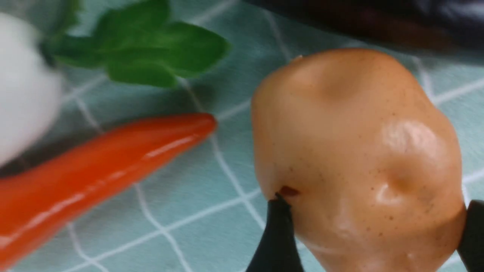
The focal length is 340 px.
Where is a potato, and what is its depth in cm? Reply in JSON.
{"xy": [356, 143], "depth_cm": 9.7}
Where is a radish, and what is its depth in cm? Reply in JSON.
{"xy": [22, 98], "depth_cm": 12.5}
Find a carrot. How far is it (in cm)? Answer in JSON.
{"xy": [94, 166], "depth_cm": 14.3}
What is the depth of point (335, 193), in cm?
9.8
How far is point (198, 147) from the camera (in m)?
0.158
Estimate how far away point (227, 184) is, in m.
0.162
